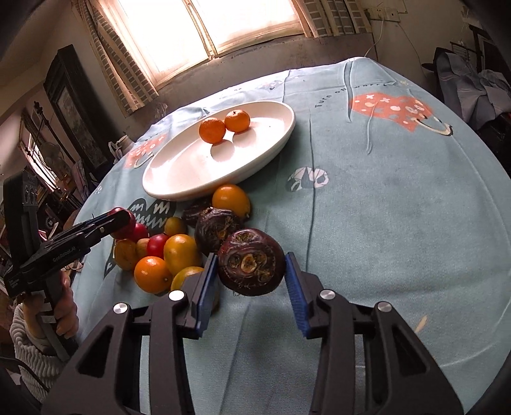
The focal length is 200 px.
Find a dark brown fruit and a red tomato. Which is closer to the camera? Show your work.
Dark brown fruit: pixel (251, 258), depth ≈ 11.1 cm
Red tomato: pixel (156, 242), depth ≈ 18.9 cm
Compare the depths: 11.1 < 18.9
Closer to the camera: dark brown fruit
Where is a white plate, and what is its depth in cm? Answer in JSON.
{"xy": [188, 167], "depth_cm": 30.4}
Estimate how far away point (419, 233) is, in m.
0.10
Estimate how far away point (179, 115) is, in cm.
65.1
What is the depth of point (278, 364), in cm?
9.6
